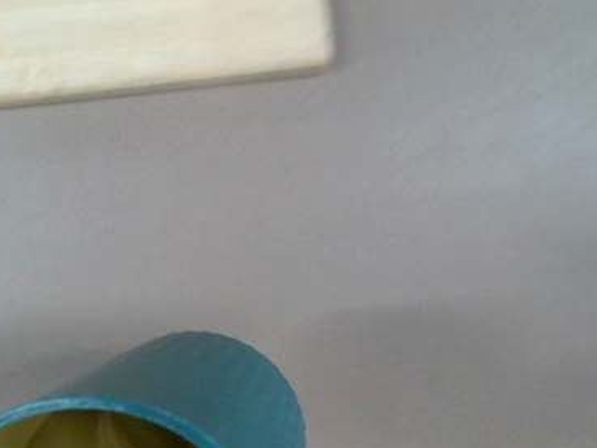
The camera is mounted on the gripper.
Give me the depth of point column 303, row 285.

332 millimeters from the camera.

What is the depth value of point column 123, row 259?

That's 332 millimeters.

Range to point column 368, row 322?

The depth is 332 millimeters.

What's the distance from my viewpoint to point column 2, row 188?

Maybe 332 millimeters.

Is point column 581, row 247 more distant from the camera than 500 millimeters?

no

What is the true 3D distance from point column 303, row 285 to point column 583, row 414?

I'd say 169 millimeters.

